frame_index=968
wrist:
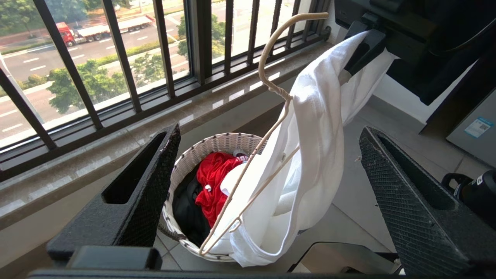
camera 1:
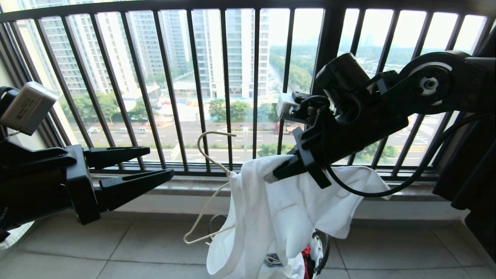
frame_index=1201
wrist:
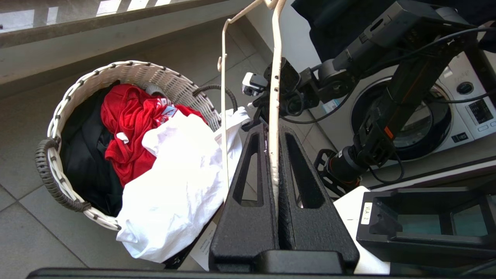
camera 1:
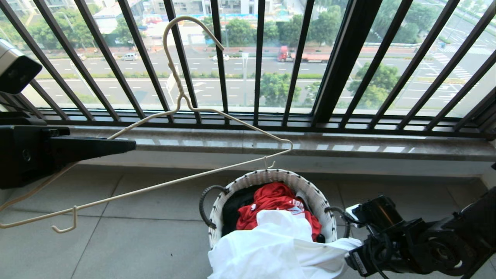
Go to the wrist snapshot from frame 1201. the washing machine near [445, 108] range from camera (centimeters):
126.1
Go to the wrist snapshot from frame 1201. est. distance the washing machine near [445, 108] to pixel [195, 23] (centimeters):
130.6
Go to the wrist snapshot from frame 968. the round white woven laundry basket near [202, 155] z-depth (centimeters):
80.4
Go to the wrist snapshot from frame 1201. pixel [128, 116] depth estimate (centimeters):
52.5
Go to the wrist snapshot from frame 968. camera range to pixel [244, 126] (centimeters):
121.2
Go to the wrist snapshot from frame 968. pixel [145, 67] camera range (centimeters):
84.9
